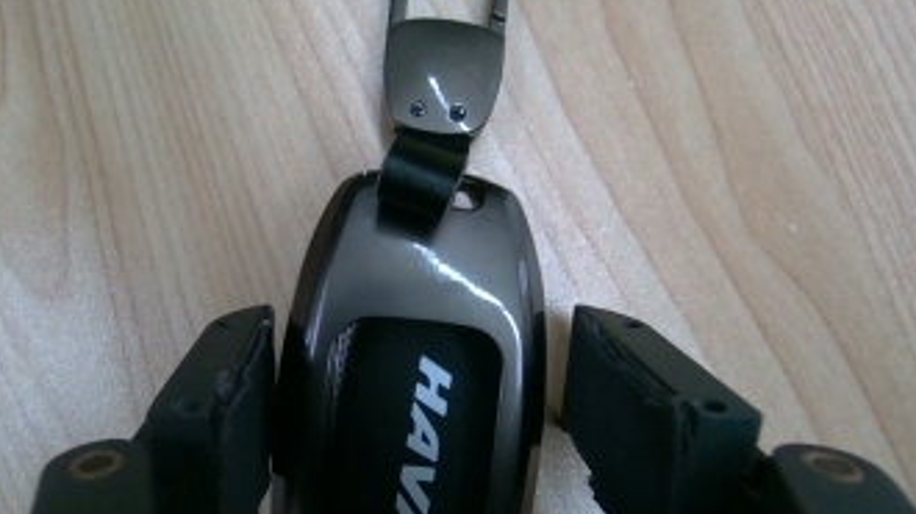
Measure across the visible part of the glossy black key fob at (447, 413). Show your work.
Actual size ≈ 3.6 cm
Edges: (279, 408), (543, 416)
Apparent size = √((543 − 279)² + (416 − 408)²) = 264 px
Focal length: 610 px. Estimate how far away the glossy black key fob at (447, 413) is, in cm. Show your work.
Distance = focal length × actual size ÷ apparent size = 610 × 3.6 ÷ 264 = 8.3 cm
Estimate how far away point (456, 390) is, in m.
0.080
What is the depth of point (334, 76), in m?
0.113
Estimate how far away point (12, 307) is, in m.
0.110
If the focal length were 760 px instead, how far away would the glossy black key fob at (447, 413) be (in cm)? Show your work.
Distance = focal length × actual size ÷ apparent size = 760 × 3.6 ÷ 264 = 10.4 cm
